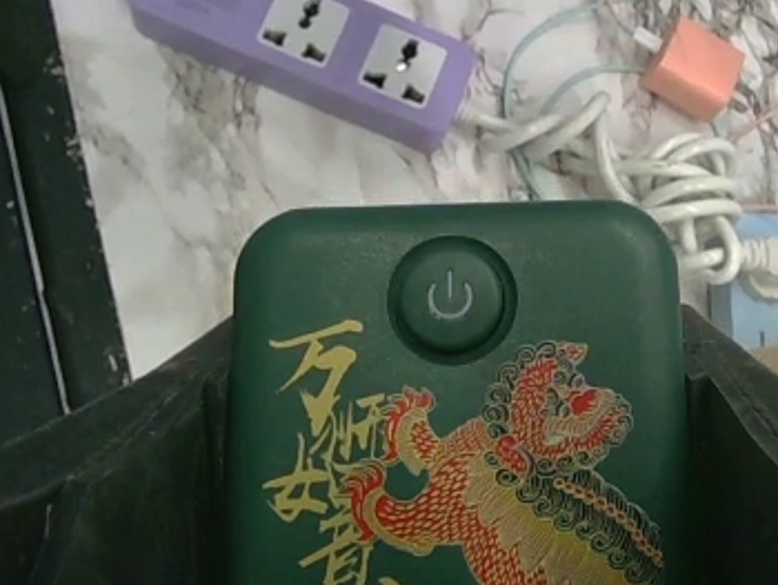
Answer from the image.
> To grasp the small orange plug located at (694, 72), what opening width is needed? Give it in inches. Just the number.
1.7
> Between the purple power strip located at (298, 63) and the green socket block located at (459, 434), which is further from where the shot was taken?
purple power strip
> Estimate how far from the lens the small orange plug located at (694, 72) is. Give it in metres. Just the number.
0.455
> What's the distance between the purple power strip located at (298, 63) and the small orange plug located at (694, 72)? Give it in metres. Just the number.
0.200
